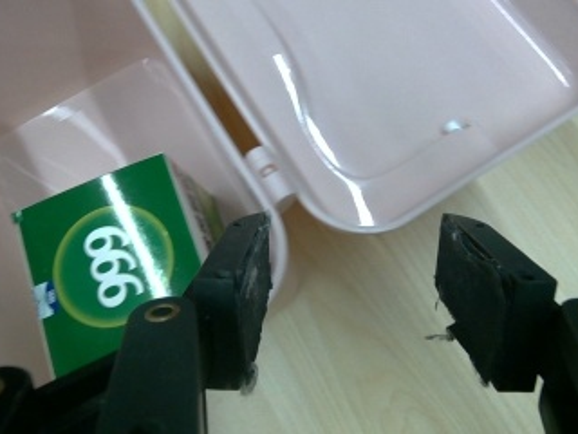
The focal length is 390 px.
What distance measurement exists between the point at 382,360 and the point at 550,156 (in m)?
0.18

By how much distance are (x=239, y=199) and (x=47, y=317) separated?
4.86 inches

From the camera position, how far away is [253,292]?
0.272 ft

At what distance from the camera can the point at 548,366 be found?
0.222ft

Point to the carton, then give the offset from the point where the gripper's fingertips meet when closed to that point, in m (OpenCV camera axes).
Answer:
(107, 272), offset (-0.097, 0.016, 0.068)

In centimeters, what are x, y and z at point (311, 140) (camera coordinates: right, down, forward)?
(0.9, -3.1, 15.8)

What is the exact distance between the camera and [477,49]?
0.17m

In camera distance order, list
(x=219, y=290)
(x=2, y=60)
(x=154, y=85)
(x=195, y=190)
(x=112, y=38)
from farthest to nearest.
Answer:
1. (x=154, y=85)
2. (x=112, y=38)
3. (x=2, y=60)
4. (x=195, y=190)
5. (x=219, y=290)

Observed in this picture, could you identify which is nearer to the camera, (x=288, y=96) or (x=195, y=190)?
(x=288, y=96)

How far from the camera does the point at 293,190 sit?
12.6 centimetres

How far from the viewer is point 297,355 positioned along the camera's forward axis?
238 mm

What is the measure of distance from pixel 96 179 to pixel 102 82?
132 mm

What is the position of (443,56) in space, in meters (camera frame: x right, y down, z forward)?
(0.071, -0.074, 0.175)

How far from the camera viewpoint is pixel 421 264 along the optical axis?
0.796 ft

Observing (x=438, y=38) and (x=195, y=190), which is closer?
(x=438, y=38)

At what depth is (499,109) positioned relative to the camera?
6.52 inches

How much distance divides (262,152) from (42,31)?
0.20 m

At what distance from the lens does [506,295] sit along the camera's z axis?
0.07m
